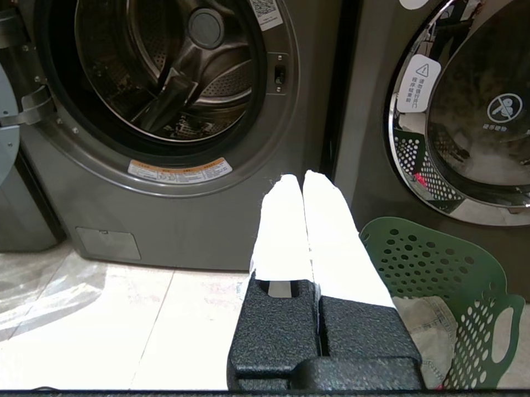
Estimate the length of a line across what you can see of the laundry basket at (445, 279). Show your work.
Actual size ≈ 32.4 cm
Edges: (409, 221), (503, 373)
Size in pixels = √((503 - 409)² + (373 - 221)²) = 179 px
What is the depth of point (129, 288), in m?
1.00
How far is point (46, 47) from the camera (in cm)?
69.5
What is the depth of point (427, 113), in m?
0.65
